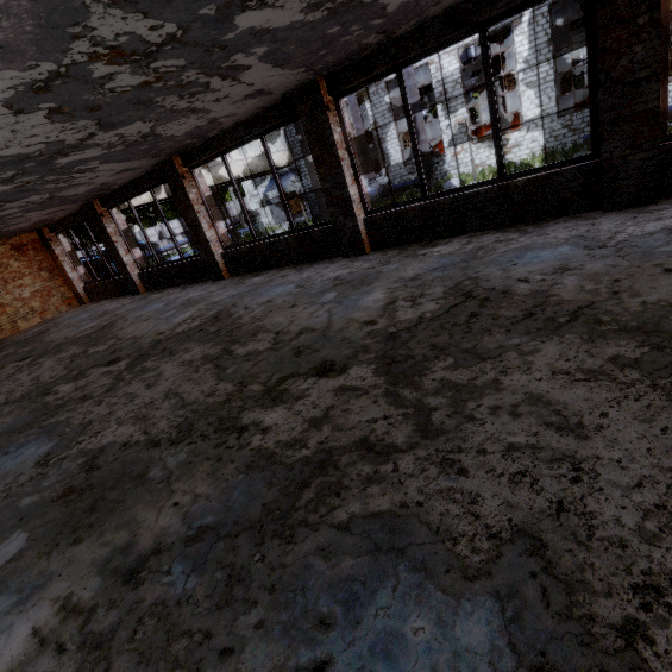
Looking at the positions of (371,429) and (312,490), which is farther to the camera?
(371,429)

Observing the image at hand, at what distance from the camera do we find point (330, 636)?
1568 mm

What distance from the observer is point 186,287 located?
444 inches

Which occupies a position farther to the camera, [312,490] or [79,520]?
[79,520]

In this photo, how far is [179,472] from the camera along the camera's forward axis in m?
2.91

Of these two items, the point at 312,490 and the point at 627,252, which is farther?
the point at 627,252

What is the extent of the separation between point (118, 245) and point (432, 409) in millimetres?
12949

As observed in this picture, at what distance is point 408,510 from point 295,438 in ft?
3.64

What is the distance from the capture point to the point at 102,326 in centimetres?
964

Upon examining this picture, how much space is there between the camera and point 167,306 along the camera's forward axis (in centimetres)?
942

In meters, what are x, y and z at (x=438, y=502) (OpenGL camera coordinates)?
(0.53, -0.86, -1.99)

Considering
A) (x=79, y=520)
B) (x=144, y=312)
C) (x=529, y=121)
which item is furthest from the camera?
(x=529, y=121)

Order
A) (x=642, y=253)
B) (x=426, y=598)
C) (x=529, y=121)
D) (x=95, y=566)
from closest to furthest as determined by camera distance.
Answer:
1. (x=426, y=598)
2. (x=95, y=566)
3. (x=642, y=253)
4. (x=529, y=121)

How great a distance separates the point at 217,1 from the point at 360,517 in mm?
4047

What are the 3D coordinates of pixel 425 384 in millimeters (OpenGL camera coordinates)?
(691, -378, -2977)

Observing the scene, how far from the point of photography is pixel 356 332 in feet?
14.1

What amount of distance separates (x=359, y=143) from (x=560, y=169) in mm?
22258

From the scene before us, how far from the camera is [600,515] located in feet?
5.52

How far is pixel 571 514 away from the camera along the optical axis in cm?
173

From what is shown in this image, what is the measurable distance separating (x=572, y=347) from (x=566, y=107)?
26483 mm

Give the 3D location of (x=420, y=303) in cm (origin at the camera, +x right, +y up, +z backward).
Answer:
(99, 38, -449)

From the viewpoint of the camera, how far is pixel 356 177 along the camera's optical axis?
739 cm

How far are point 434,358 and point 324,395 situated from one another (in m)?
1.00
